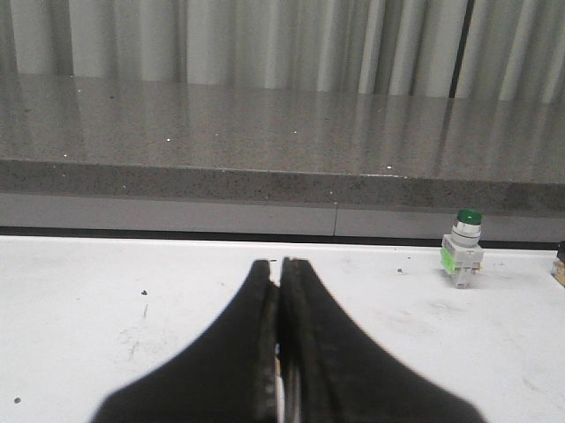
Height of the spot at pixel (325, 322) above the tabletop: 20.6 centimetres
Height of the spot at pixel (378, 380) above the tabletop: 21.1 centimetres
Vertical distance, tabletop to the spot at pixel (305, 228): 1.6 centimetres
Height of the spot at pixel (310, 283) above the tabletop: 20.3 centimetres
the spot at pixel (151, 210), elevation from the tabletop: 3.6 centimetres
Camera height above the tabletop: 26.1 centimetres
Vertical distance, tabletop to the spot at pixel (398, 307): 0.0 centimetres
